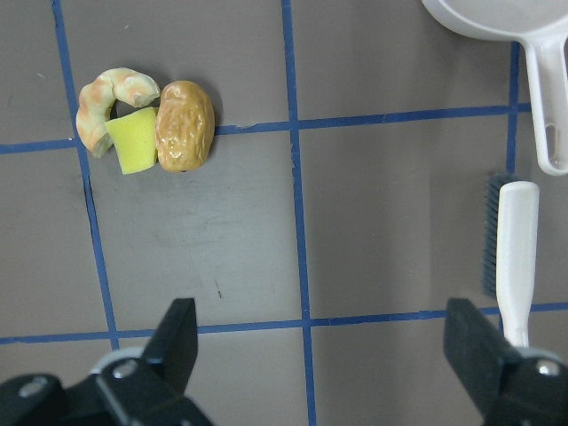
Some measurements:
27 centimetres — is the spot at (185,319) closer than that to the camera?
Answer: yes
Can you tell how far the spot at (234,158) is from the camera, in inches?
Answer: The spot at (234,158) sits about 17.6 inches away.
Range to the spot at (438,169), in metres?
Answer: The camera is 0.458 metres from the spot at (438,169).
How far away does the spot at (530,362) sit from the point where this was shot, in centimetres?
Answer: Somewhere near 10.1 centimetres.
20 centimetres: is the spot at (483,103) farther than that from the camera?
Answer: yes
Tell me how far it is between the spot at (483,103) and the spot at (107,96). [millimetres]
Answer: Straight line: 388 millimetres.
